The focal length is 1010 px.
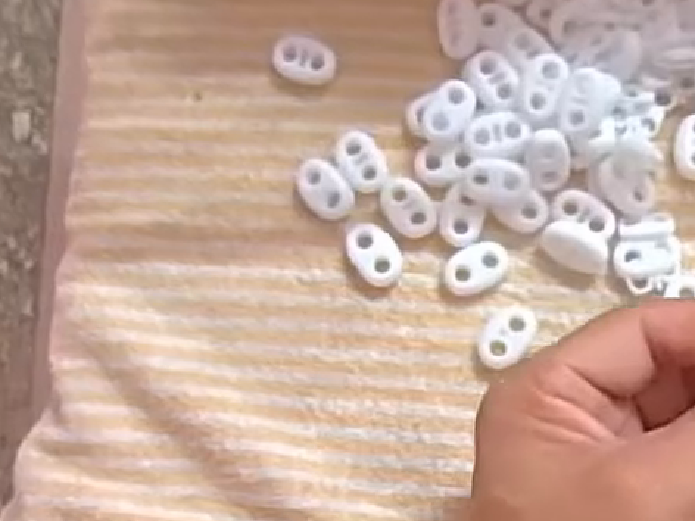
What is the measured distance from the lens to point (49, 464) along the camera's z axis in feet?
1.14

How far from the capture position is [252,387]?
1.121 ft

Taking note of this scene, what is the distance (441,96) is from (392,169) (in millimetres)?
29

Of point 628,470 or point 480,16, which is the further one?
point 480,16

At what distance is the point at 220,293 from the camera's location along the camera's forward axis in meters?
0.35

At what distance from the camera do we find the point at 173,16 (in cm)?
37.9

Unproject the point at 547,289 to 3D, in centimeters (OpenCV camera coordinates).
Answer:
(6.7, 1.0, 33.5)

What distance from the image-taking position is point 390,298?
1.121 ft

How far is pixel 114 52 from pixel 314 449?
15.8 centimetres

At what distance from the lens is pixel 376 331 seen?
0.34m

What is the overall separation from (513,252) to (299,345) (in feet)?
0.26

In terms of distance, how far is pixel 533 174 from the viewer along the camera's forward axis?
1.105 feet

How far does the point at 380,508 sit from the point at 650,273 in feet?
0.39

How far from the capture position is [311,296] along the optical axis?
0.35m

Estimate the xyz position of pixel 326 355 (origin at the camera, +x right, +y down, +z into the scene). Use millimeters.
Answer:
(-7, 32, 342)

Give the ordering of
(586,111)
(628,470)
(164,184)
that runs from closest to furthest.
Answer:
(628,470)
(586,111)
(164,184)

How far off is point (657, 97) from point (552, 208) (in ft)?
0.17

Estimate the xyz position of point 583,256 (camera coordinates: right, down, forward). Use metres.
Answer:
(0.078, -0.001, 0.330)

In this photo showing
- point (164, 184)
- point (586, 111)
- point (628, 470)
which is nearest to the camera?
point (628, 470)

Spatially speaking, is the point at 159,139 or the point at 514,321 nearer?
the point at 514,321

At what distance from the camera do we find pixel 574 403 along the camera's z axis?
0.26 m

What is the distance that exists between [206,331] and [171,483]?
52 mm

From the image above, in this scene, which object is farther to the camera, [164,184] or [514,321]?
[164,184]
